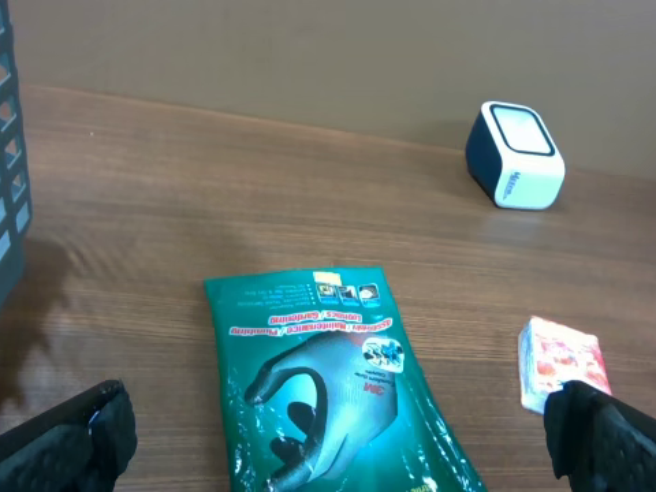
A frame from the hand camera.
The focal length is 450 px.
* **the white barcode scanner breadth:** 11.9 centimeters
